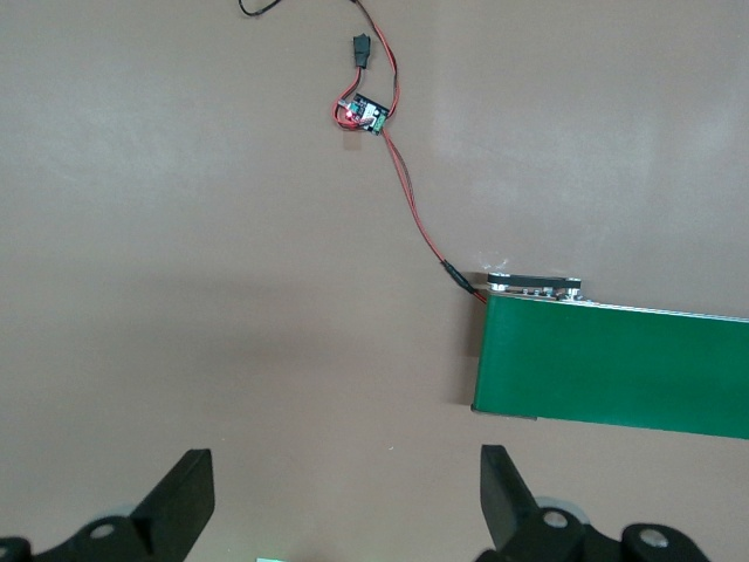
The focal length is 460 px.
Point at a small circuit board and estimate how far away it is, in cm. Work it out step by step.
Position in the image: (368, 114)
Endpoints: (346, 104), (384, 123)
Size in the image = √((384 − 346)² + (123 − 104)²) = 42 px
Physical size ≈ 5.4 cm
Depth = focal length × physical size ÷ size in the image = 460 × 5.4 ÷ 42 = 59.1 cm
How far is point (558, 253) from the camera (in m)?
0.60
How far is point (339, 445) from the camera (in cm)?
66.3
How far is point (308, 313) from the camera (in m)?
0.63
